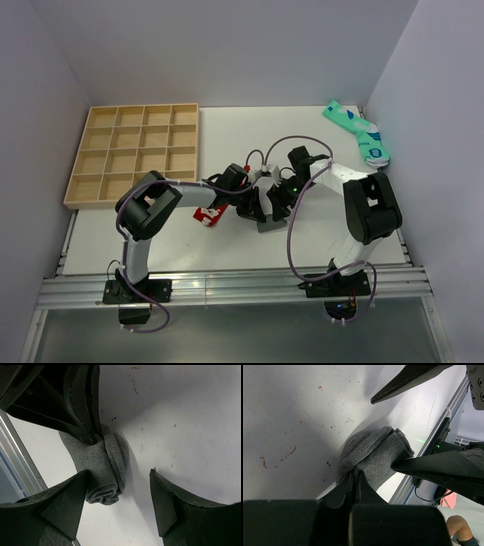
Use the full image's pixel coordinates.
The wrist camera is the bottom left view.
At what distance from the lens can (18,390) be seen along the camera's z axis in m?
0.073

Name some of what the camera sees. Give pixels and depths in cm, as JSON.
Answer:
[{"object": "white table", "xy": [180, 421], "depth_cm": 13.0}]

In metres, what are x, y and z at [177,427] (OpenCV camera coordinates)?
(0.049, -0.025, 0.133)

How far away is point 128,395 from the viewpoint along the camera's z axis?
0.469ft

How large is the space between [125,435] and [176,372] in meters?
0.072

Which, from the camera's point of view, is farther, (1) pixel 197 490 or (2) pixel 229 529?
(1) pixel 197 490

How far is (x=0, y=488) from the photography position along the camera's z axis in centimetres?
33.9

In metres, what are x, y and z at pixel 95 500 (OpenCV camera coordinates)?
(-0.028, 0.046, 0.150)

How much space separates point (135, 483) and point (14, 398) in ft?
0.442

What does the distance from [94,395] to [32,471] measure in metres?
0.221

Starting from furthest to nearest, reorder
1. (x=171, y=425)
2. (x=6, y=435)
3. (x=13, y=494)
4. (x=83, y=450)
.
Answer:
(x=13, y=494) → (x=6, y=435) → (x=83, y=450) → (x=171, y=425)

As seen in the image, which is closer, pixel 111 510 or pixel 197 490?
pixel 197 490

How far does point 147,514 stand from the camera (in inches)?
7.09

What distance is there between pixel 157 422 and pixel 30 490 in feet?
0.911

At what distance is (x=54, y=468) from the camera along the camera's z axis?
23.2cm

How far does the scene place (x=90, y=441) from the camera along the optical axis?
14.6 cm

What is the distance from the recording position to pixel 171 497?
8.1cm

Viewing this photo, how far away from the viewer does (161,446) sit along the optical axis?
145 mm
